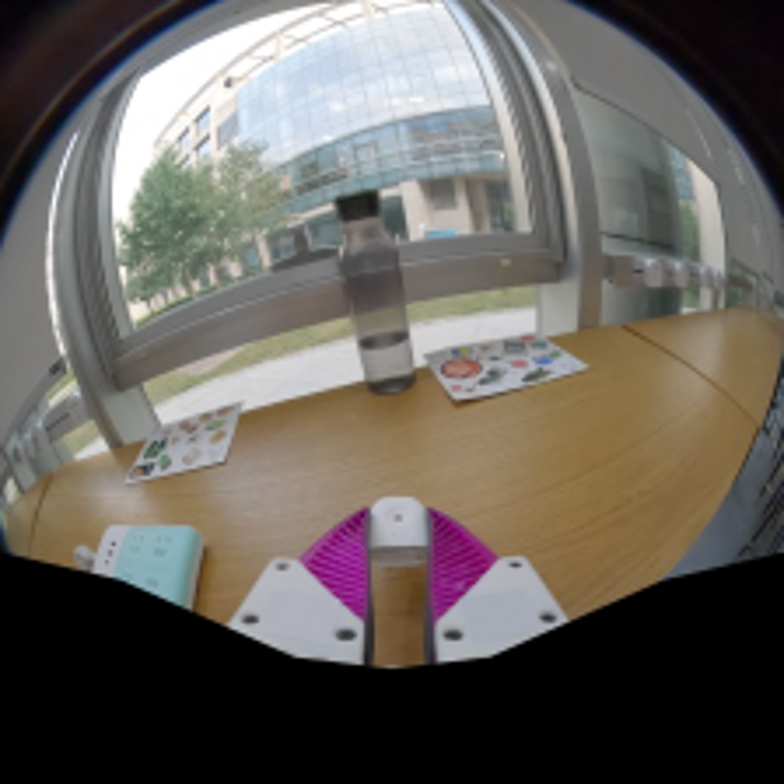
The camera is 201 millimeters above the table.
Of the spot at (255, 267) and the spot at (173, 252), the spot at (255, 267) is lower.
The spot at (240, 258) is 216 millimeters above the table.
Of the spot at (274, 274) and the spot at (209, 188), the spot at (274, 274) is lower.
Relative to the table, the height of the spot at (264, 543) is 0 millimeters.
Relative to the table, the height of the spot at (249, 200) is 313 millimeters.
